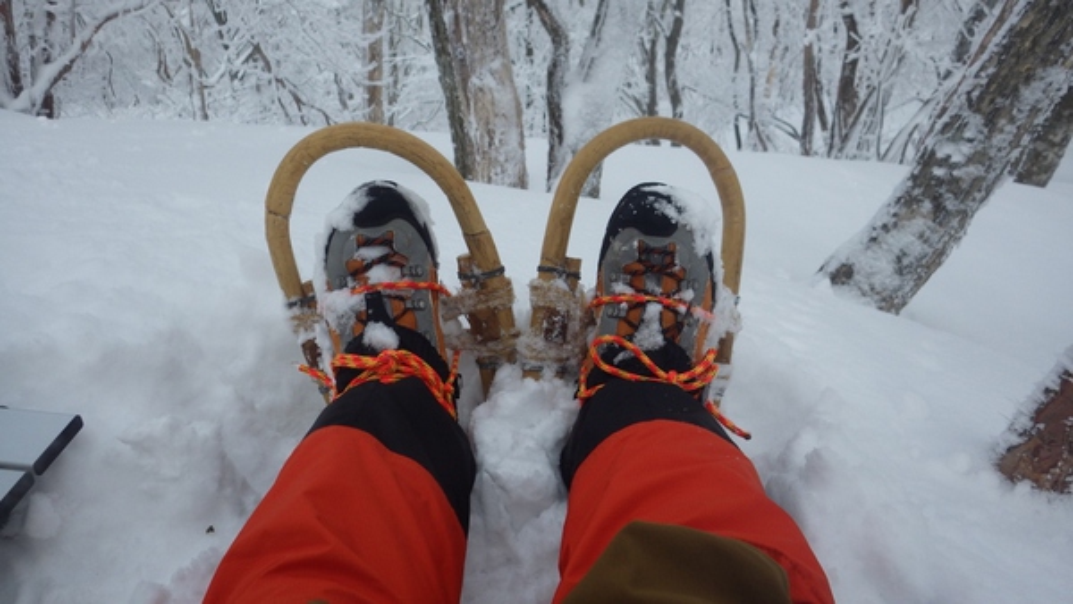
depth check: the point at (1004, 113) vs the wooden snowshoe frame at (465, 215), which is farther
point at (1004, 113)
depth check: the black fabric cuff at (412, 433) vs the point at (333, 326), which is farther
point at (333, 326)
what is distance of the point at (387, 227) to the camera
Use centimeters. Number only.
65
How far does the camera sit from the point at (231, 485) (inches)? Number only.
22
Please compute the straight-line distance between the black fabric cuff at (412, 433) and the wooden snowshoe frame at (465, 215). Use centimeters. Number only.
23
